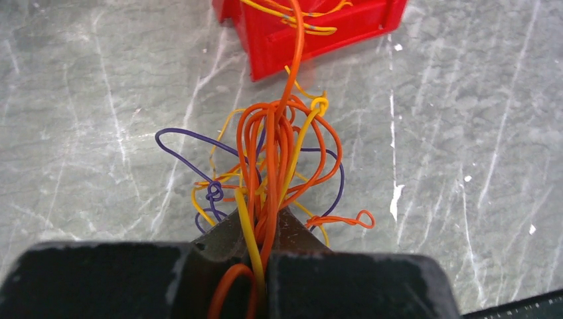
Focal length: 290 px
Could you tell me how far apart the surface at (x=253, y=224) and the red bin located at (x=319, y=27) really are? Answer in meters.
0.134 m
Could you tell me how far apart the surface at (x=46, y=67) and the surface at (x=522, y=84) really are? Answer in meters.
0.414 m
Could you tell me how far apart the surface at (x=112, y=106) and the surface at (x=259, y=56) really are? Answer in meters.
0.104 m
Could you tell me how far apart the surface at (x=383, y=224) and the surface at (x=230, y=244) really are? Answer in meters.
0.203 m
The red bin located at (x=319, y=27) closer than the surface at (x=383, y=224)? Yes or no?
yes
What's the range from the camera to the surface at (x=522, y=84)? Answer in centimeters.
29.3 cm
